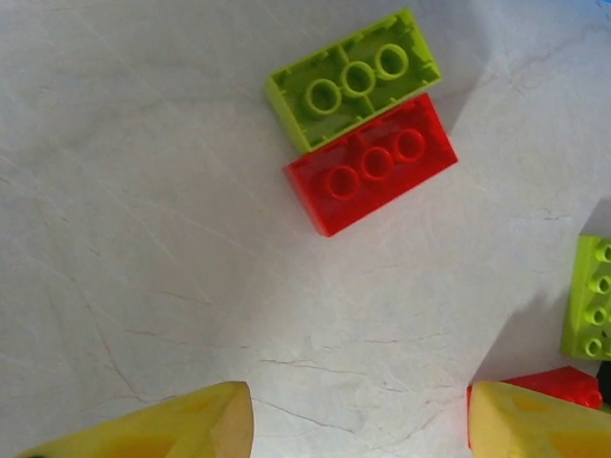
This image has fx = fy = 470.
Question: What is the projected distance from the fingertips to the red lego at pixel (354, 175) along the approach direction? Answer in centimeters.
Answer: 10.6 centimeters

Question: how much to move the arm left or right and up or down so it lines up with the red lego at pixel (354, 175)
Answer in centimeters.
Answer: left: 0.1 centimeters; up: 1.1 centimeters

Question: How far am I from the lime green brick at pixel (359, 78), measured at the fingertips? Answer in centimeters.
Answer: 13.3 centimeters

